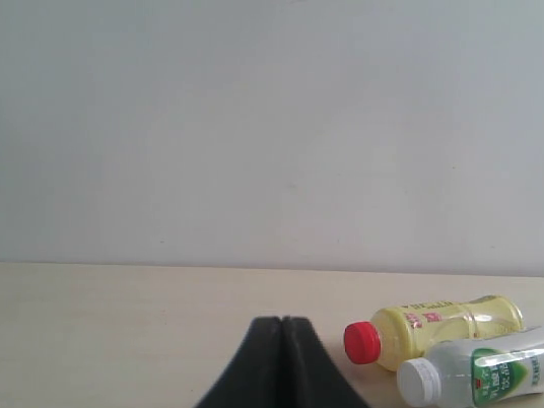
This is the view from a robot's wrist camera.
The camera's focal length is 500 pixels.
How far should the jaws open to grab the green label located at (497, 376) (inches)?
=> 1.6in
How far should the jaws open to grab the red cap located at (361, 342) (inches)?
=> 1.5in
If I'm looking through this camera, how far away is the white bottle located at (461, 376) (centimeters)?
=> 43.6cm
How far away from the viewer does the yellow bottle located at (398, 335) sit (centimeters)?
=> 48.9cm
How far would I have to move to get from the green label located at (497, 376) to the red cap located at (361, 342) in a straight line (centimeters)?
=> 12.2cm
